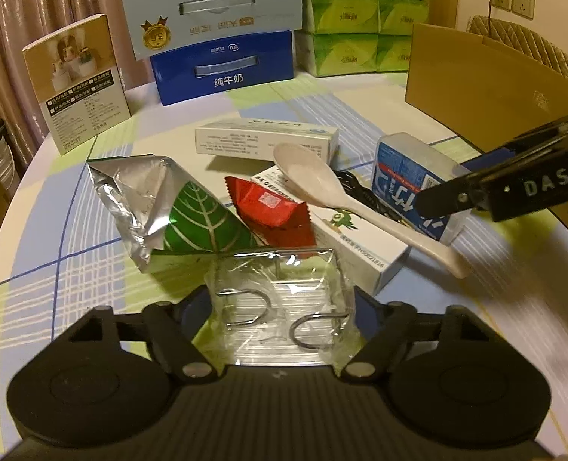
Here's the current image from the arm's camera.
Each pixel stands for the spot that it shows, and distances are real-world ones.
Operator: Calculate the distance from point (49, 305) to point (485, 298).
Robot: Just about 33.0 cm.
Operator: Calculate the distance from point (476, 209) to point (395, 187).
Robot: Just about 9.4 cm.
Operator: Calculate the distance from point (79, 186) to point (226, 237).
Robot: Just about 22.5 cm.
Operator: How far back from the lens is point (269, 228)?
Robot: Its depth is about 16.7 cm.
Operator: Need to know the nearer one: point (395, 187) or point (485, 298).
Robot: Should be point (485, 298).
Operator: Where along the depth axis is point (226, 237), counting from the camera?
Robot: Maybe 17.0 cm.
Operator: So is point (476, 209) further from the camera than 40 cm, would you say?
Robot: Nope
